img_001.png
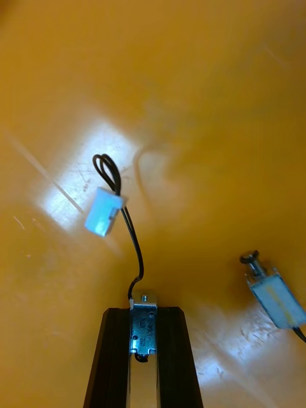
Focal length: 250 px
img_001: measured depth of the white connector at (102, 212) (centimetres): 10
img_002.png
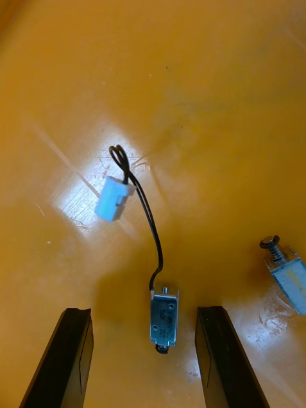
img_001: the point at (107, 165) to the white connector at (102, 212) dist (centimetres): 2
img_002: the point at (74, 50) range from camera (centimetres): 9
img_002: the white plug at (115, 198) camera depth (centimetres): 10
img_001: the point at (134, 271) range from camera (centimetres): 10
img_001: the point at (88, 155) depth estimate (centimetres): 9
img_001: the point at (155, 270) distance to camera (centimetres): 10
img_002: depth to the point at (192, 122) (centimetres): 9
